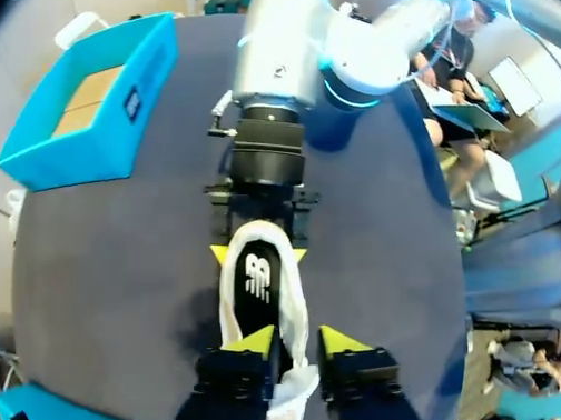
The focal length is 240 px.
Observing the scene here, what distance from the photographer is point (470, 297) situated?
0.570 m

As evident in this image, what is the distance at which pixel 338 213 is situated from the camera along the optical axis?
37.2 cm

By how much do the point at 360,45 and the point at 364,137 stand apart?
250 millimetres

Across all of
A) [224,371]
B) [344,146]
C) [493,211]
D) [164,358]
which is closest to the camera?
[224,371]

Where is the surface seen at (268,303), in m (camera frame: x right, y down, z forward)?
(-0.016, 0.115, 0.273)

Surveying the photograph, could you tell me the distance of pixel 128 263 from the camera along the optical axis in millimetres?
293

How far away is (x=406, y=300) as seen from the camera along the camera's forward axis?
337 millimetres

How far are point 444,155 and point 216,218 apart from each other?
132.2cm

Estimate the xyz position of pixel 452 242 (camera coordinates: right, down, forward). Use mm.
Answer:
(359, 59, 395)

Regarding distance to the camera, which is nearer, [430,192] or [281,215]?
[281,215]

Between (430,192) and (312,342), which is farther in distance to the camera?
(430,192)

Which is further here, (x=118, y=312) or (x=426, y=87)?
(x=426, y=87)

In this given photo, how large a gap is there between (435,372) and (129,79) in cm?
74.5

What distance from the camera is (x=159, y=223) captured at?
1.058 feet

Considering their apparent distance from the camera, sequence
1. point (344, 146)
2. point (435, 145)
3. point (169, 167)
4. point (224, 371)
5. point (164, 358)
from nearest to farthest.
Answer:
1. point (224, 371)
2. point (164, 358)
3. point (169, 167)
4. point (344, 146)
5. point (435, 145)

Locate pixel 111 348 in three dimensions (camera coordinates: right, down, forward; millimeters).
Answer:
(-263, 195, 240)

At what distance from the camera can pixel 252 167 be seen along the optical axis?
0.624 ft

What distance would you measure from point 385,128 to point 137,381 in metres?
0.668

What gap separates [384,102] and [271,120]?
423 millimetres

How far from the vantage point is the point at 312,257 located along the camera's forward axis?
340 millimetres

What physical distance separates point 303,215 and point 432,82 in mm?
1129

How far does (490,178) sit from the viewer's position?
103.5cm

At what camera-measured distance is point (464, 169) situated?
3.219ft
